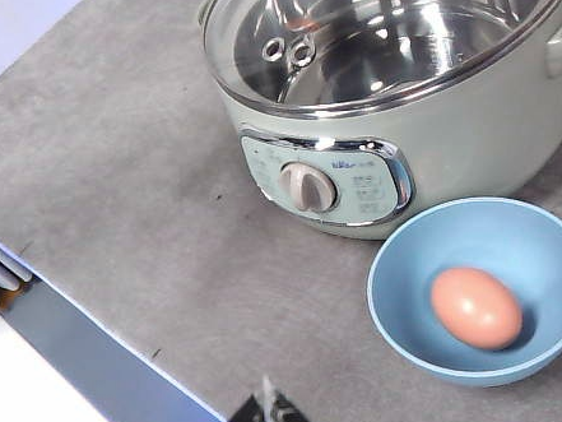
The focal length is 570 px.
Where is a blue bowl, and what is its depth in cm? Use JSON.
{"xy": [506, 237], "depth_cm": 36.0}
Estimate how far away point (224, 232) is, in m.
0.493
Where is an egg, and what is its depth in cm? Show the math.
Location: (475, 307)
Edges: (440, 272), (510, 342)
Span in pixels = √((510 - 440)² + (342 - 272)²) = 99 px
Actual span ≈ 5.7 cm
Distance from the camera = focal length · actual span / span in pixels = 570 · 5.7 / 99 = 32.8 cm
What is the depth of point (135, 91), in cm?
65.8
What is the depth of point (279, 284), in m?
0.443
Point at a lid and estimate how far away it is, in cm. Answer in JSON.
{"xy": [316, 55], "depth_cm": 45.6}
